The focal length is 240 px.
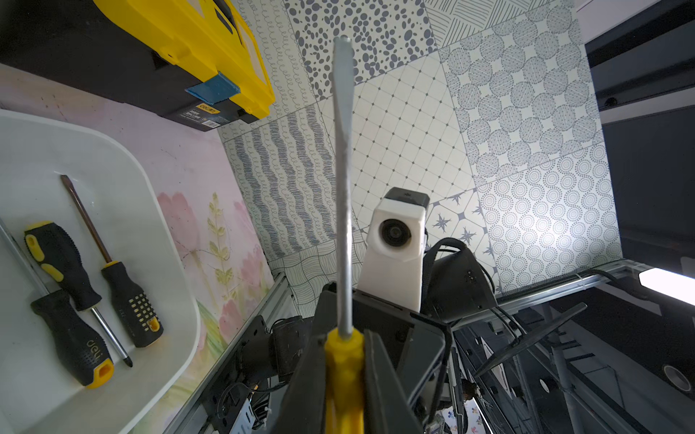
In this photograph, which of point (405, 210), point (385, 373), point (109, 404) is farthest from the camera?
point (109, 404)

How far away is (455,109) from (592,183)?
1.348 feet

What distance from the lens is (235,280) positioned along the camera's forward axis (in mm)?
500

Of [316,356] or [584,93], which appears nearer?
[316,356]

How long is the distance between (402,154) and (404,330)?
57.2cm

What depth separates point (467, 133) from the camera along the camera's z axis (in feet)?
2.16

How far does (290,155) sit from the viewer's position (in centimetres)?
70.6

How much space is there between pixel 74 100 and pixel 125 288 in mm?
230

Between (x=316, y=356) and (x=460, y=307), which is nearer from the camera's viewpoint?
(x=316, y=356)

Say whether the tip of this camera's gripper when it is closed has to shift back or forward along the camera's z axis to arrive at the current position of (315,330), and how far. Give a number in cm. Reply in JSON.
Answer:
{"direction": "forward", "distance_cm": 5.4}

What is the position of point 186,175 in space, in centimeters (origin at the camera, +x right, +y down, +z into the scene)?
(-29.4, -6.2, 45.8)

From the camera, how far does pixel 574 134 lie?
0.64 meters

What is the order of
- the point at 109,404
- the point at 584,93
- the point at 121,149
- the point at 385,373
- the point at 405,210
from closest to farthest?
the point at 385,373 < the point at 405,210 < the point at 109,404 < the point at 121,149 < the point at 584,93

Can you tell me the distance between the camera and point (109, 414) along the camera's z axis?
8.02 inches

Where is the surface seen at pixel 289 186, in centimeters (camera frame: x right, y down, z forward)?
(-15.8, -6.8, 71.8)

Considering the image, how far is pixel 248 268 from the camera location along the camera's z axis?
56.1cm

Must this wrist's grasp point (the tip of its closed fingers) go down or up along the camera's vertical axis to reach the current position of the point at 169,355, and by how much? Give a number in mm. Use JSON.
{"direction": "down", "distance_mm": 98}

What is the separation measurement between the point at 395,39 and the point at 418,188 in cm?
37.4

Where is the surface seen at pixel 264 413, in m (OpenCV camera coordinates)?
(-0.143, 0.346, 0.444)

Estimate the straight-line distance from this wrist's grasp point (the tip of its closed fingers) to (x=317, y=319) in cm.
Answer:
6.6

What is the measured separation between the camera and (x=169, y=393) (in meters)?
0.30

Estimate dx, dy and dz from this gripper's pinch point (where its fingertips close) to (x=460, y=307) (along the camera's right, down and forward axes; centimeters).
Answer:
(11.1, 3.5, 13.3)

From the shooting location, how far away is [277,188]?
72.2 centimetres

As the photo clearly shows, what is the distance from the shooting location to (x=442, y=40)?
0.63 metres

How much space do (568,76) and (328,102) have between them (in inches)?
24.29

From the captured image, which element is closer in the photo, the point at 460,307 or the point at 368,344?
the point at 368,344

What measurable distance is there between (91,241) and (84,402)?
14.5 cm
